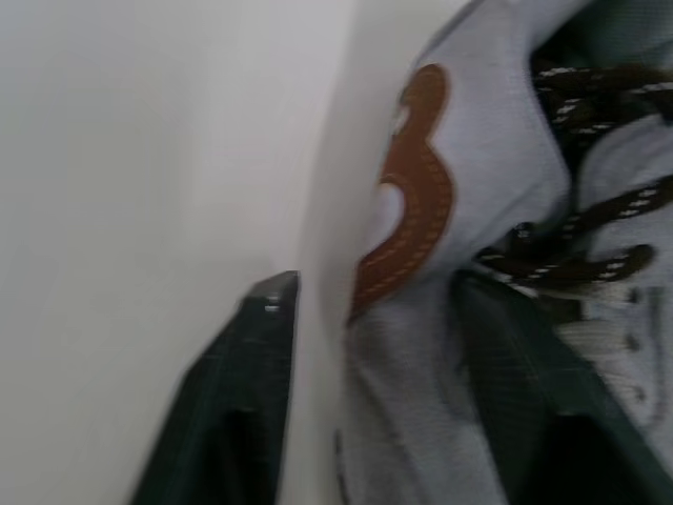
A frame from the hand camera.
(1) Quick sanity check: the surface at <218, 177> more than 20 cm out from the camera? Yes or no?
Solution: No.
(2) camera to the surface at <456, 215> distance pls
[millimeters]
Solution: About 86 mm.
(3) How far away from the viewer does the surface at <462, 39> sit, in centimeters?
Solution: About 9 cm.
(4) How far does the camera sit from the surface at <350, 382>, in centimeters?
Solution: About 9 cm.
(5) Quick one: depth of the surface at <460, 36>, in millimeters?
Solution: About 91 mm.
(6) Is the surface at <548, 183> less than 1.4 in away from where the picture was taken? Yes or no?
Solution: No.
